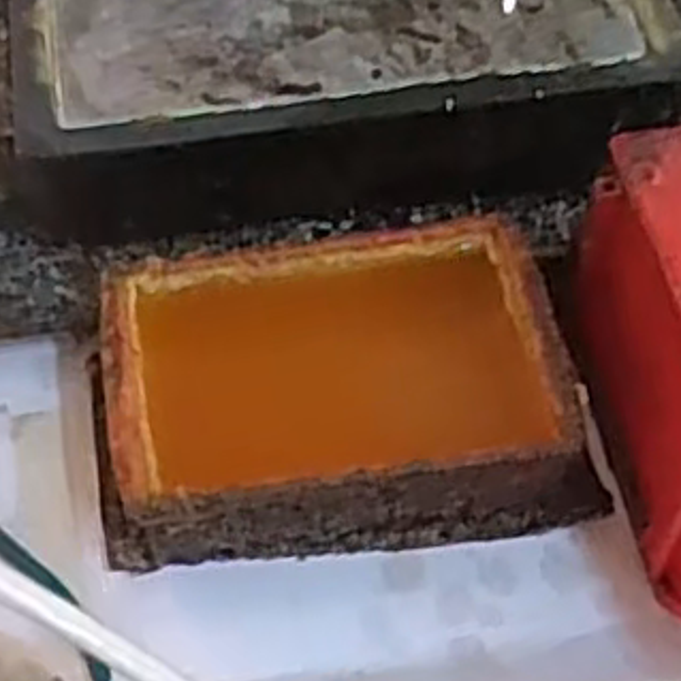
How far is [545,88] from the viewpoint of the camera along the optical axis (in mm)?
648

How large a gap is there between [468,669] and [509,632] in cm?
2.6

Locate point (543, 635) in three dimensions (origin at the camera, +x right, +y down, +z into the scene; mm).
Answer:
(89, 129, 566)

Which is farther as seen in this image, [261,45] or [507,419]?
[261,45]

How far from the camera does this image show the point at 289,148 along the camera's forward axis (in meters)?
0.663

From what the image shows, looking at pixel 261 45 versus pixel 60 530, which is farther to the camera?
pixel 261 45

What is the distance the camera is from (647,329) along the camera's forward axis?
56.4 centimetres

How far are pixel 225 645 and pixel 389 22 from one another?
326mm

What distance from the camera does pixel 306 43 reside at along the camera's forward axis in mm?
663

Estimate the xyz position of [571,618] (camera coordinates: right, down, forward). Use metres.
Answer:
(0.102, 0.123, 0.573)

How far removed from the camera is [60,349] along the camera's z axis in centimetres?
64.7

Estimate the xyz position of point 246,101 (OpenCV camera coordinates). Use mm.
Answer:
(-47, -118, 639)

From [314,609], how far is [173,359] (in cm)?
13.4

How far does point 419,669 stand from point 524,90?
285 millimetres

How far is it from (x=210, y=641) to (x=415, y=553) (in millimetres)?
102

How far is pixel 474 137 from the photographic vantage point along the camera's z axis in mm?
648

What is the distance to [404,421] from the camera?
607mm

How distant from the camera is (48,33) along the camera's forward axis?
659 mm

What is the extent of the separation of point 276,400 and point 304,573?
0.273ft

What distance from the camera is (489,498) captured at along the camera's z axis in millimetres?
576

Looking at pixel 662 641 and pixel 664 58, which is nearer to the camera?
pixel 662 641
